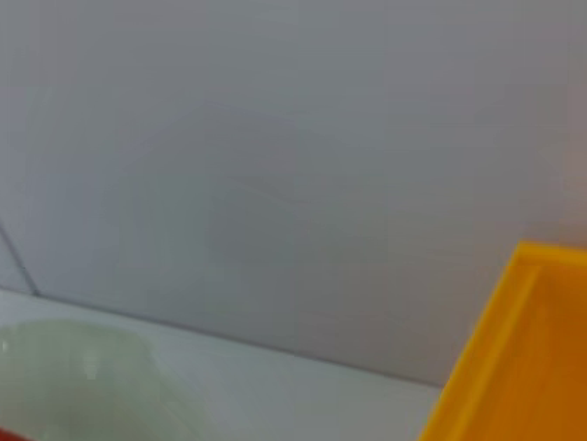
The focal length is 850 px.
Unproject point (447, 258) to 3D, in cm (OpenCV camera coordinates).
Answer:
(7.0, 1.7, 38.3)

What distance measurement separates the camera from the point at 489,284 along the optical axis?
0.381m

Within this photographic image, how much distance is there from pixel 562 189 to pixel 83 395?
10.63 inches

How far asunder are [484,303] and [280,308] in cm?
12.0

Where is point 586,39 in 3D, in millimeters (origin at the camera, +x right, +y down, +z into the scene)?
(100, -62, 291)

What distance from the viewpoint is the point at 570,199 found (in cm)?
33.3

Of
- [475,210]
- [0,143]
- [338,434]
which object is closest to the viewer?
[475,210]

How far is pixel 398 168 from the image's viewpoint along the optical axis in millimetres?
363

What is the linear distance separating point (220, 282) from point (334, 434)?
0.107 m

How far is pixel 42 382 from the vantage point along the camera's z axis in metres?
0.458

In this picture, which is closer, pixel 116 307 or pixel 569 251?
pixel 569 251

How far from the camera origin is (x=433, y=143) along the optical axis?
0.347 meters

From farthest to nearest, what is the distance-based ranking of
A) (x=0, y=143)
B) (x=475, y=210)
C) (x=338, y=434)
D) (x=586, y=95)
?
(x=0, y=143) > (x=338, y=434) > (x=475, y=210) > (x=586, y=95)

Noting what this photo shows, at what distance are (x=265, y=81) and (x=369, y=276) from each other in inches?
4.33

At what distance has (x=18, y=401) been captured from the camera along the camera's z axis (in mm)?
458

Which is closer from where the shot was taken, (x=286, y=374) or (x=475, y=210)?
(x=475, y=210)

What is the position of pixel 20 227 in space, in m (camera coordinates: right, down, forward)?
(-0.173, 0.005, 0.544)

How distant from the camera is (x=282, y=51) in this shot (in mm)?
354

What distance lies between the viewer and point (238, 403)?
461 mm

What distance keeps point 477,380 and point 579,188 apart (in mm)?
89

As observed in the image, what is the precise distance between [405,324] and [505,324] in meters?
0.112

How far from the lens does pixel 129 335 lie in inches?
18.34

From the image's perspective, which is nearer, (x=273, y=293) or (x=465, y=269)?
(x=465, y=269)
